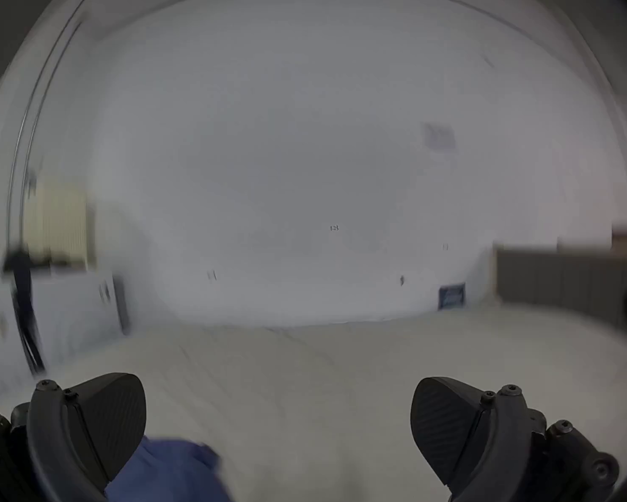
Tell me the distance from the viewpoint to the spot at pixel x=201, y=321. Approx. 117 cm.
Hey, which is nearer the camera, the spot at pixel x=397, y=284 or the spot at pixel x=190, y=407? The spot at pixel x=190, y=407.
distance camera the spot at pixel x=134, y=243 Approx. 117 cm.
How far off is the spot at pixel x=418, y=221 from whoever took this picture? Approx. 120 cm.
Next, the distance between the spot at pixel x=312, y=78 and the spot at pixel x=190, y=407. Approx. 160 cm.
